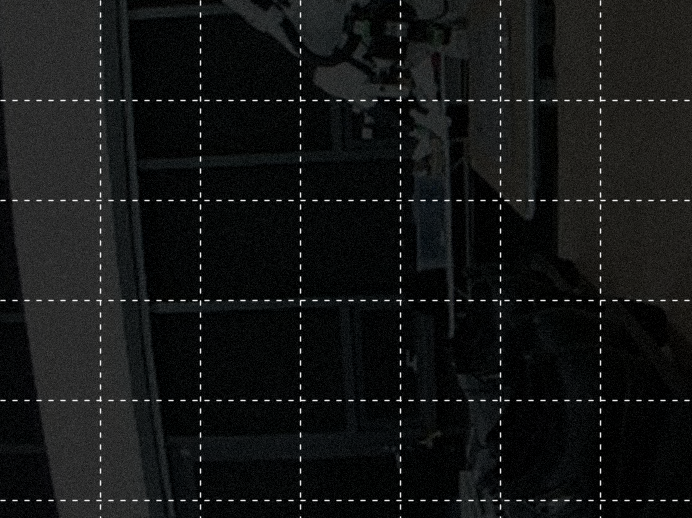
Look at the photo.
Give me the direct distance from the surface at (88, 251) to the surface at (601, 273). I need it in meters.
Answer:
about 3.69 metres
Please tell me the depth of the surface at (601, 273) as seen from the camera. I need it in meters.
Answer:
about 1.03 metres
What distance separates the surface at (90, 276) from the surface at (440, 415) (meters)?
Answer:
about 2.11 metres
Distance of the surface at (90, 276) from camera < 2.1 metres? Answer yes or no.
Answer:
no
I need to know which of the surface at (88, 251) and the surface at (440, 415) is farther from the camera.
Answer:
the surface at (440, 415)
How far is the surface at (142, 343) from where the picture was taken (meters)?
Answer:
about 4.80 metres
